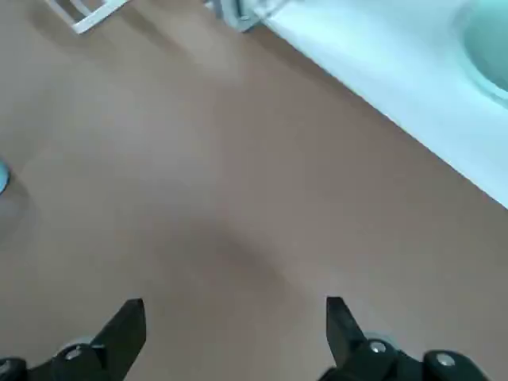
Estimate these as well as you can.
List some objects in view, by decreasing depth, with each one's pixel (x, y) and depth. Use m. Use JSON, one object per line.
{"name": "light blue round object", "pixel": [484, 37], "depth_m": 0.389}
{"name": "light blue round object", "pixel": [4, 171], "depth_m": 0.367}

